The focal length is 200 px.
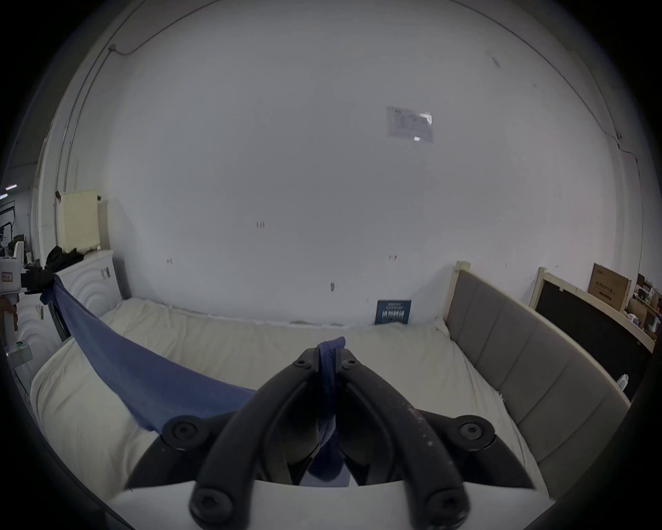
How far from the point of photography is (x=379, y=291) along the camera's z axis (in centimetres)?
91.9

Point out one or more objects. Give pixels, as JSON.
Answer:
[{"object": "grey padded headboard", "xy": [518, 359]}]

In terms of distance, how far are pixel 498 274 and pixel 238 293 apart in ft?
4.815

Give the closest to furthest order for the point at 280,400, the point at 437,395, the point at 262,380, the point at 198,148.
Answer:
the point at 280,400 → the point at 437,395 → the point at 262,380 → the point at 198,148

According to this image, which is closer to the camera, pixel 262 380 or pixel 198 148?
pixel 262 380

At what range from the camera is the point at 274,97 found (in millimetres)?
675

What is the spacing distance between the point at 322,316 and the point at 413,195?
0.722 m

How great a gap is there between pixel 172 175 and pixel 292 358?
3.698ft

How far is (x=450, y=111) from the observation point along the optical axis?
656mm

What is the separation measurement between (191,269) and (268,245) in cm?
50.3

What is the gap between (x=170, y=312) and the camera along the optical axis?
0.833m

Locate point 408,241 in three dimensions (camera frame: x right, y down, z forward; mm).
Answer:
(357, -112, 851)

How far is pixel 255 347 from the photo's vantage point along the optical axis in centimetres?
70.4

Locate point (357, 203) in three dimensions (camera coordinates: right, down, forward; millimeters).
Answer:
(113, -271, 814)

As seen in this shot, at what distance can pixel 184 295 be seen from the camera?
3.173 feet

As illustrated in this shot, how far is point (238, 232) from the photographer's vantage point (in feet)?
2.821

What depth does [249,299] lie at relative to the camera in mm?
949

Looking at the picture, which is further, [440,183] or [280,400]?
[440,183]
